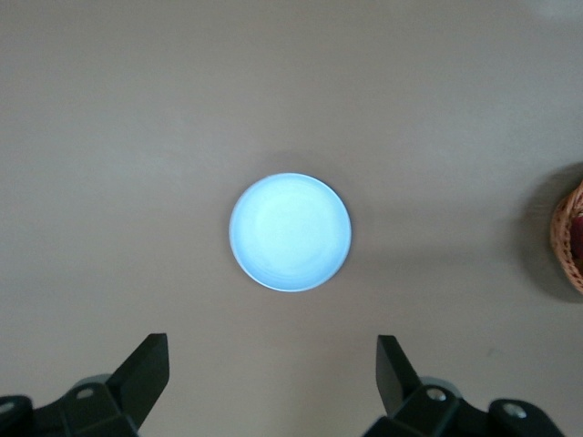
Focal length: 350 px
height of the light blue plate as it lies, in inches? 0.8 in
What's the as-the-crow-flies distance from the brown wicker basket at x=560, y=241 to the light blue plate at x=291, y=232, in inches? 17.0 in
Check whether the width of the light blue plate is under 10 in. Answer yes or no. yes
